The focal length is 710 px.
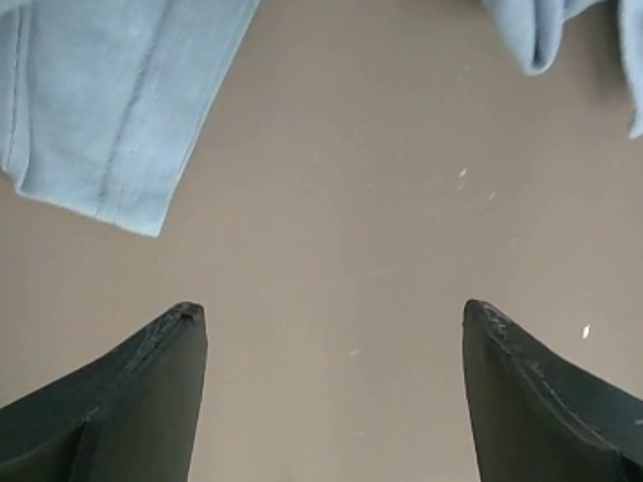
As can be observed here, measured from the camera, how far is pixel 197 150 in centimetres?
24.2

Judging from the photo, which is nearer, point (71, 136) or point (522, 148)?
point (71, 136)

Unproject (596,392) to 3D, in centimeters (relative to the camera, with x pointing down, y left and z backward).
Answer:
(2.0, -3.7, -9.4)

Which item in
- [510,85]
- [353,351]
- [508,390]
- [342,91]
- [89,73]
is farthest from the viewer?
[353,351]

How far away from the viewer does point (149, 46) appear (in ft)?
0.702

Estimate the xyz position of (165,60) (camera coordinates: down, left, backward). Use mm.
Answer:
(-56, 48, -218)

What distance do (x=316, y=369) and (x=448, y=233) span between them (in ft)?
0.274

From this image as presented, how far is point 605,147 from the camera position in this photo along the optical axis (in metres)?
0.318

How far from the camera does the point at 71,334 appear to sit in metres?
0.258

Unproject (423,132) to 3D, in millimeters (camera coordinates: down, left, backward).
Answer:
(-42, -40, -275)

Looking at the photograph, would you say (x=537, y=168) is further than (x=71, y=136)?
Yes

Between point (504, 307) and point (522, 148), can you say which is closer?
point (522, 148)

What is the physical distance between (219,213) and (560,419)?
0.188 m

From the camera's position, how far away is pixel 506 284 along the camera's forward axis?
1.104 ft

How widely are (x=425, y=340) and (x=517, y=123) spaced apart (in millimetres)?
109

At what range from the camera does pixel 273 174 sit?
258 mm

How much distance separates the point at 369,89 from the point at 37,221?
0.124 meters

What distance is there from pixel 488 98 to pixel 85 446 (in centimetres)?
23.4

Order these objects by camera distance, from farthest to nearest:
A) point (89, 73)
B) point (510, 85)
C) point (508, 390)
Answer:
point (510, 85) > point (89, 73) > point (508, 390)

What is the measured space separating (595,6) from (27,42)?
0.694 ft

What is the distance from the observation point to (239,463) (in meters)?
0.324

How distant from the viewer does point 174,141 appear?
232 millimetres

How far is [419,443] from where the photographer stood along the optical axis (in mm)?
370
